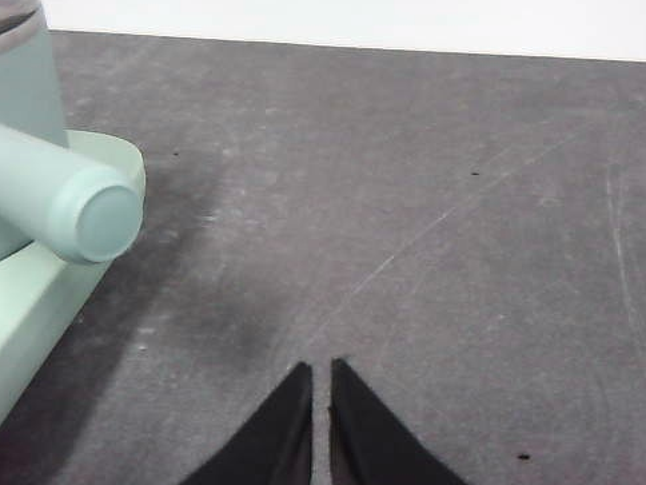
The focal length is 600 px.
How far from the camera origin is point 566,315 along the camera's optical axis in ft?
1.032

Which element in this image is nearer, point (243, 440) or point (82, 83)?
point (243, 440)

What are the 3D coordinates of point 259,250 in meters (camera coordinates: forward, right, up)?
(0.355, -0.037, -0.005)

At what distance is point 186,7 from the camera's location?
2.214 ft

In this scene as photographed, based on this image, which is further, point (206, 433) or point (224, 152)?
point (224, 152)

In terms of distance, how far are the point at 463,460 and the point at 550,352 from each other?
0.081m

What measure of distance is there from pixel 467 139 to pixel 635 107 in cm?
18.3

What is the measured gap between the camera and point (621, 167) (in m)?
0.453

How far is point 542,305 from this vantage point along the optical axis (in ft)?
1.054

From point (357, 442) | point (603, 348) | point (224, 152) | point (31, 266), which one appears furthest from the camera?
point (224, 152)

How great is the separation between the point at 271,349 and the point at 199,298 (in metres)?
0.054

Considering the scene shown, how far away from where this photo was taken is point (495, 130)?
50.3 centimetres

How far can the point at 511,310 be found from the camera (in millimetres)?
317

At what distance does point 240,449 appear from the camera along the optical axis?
0.086 m

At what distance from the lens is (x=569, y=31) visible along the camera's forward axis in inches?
25.25

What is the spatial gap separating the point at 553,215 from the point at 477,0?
1.110 ft

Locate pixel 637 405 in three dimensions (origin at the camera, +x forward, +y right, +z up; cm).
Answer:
(26.8, 13.8, -7.2)

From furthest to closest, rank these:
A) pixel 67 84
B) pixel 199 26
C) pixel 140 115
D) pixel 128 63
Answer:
pixel 199 26 → pixel 128 63 → pixel 67 84 → pixel 140 115

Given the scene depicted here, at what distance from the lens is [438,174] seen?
43.8cm

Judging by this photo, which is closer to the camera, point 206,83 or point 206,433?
point 206,433

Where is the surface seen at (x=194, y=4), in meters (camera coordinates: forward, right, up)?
(0.673, -0.144, 0.266)

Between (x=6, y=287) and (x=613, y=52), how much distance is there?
0.638m

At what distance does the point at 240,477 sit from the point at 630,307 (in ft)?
0.976
